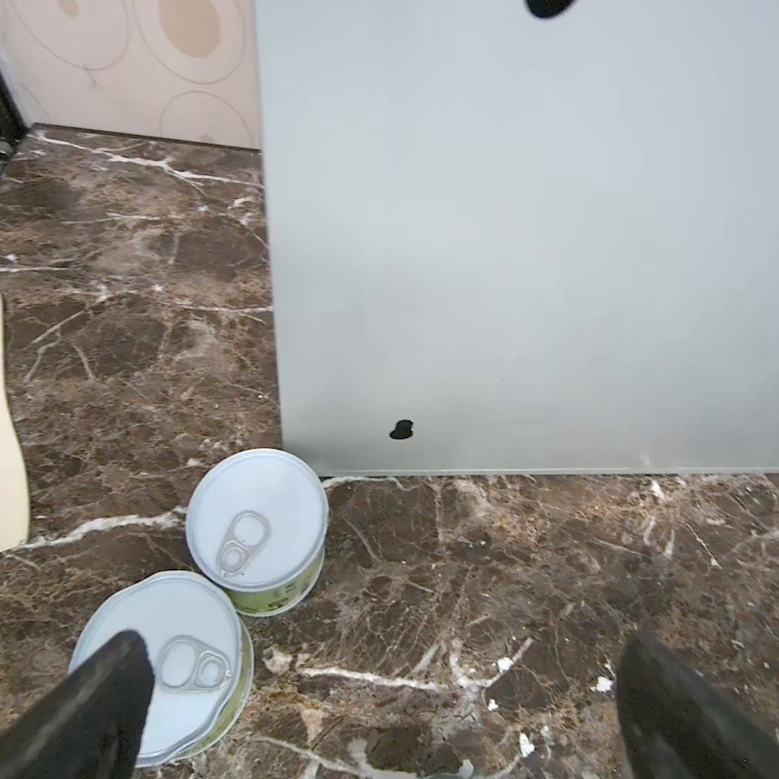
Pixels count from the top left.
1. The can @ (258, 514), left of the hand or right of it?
Left
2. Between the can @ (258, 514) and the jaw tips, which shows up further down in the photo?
The jaw tips
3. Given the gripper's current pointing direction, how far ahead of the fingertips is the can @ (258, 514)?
~5.6 in
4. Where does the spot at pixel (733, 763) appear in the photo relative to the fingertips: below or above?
Below
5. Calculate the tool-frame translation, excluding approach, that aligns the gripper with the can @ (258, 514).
Left: 2.5 in, down: 3.3 in
